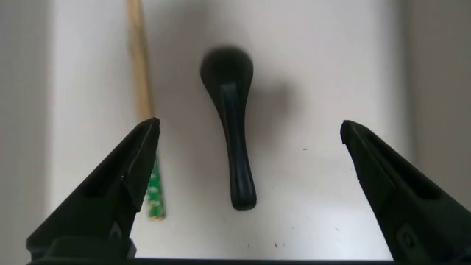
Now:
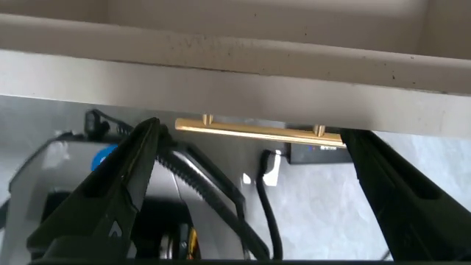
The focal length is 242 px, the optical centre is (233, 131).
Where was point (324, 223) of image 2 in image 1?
out of view
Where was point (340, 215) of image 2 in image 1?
out of view
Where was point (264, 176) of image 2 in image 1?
out of view
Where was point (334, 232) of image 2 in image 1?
out of view
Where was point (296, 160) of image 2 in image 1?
out of view
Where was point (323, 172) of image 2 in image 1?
out of view
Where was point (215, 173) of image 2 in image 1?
out of view
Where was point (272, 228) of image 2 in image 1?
out of view
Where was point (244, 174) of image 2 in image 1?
out of view
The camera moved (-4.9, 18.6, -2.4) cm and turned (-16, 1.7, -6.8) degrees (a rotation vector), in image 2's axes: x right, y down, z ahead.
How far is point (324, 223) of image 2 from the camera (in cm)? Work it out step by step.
In image 1: out of view, so can't triangulate
Depth by eye ≈ 71.6 cm
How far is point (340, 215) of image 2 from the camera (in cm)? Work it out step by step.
In image 1: out of view, so can't triangulate
Depth by eye ≈ 70.6 cm
